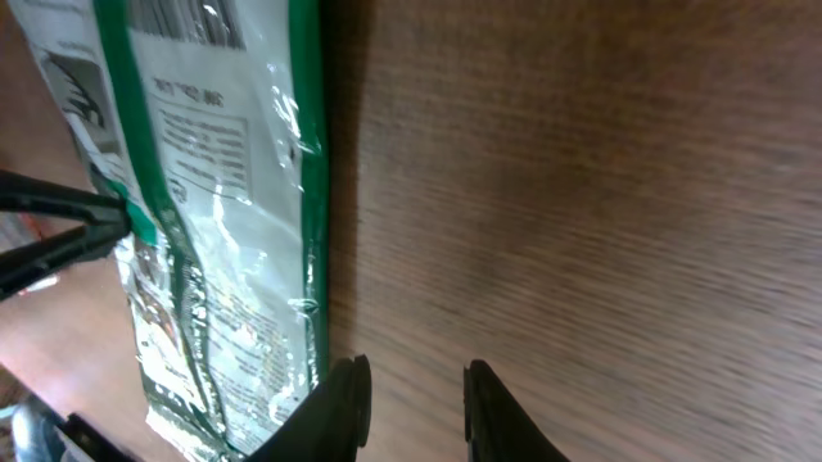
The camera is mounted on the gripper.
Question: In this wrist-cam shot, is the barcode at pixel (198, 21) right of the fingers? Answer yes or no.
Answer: no

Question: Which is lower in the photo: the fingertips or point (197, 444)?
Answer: point (197, 444)

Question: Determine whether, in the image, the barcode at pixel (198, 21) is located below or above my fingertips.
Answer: above

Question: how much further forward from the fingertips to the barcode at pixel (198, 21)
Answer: 4.0 centimeters

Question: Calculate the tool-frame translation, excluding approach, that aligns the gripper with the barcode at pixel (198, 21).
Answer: 5.1 centimeters left and 7.5 centimeters up

